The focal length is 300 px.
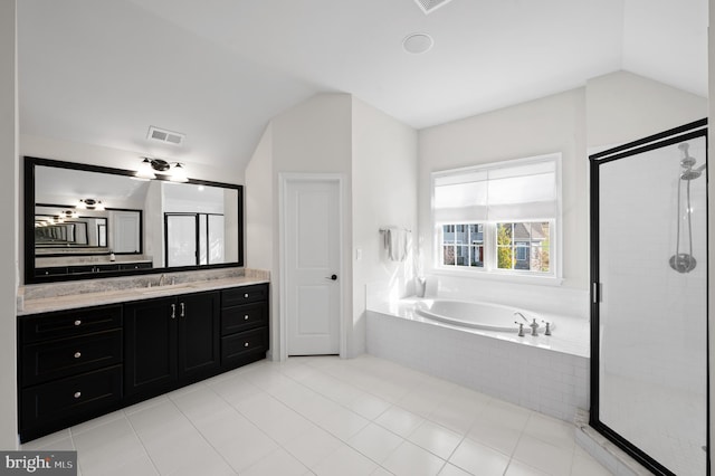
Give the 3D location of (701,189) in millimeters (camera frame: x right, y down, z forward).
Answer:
(1793, -254, 1558)

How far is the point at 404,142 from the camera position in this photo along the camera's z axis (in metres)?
4.16

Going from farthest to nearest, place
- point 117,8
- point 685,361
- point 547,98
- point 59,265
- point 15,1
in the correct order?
point 547,98 > point 59,265 > point 117,8 > point 685,361 > point 15,1

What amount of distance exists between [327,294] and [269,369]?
3.18ft

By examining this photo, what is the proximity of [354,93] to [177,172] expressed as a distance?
211 cm

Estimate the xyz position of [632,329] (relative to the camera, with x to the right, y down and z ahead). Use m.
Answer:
(1.73, 0.57, 1.87)

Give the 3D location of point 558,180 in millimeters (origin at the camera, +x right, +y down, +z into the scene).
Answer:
(2181, -626, 3246)

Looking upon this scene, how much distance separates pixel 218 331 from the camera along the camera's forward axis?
2965mm

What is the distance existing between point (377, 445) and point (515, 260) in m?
2.67

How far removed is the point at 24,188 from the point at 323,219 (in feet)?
8.11

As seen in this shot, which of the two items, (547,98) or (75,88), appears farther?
(547,98)

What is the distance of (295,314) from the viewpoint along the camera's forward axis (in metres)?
3.35

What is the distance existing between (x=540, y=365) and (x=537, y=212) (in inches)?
70.0

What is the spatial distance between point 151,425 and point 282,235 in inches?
74.7

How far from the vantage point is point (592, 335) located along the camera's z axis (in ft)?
6.83

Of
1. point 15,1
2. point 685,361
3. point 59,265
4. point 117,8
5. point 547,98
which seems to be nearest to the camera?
point 15,1

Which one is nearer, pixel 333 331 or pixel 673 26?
pixel 673 26

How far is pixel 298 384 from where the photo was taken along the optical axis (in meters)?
2.76

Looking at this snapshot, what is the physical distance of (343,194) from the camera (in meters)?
3.32

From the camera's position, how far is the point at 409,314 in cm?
330

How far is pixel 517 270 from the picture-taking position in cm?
356

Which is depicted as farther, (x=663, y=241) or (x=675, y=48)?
(x=675, y=48)

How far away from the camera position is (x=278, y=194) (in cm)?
327
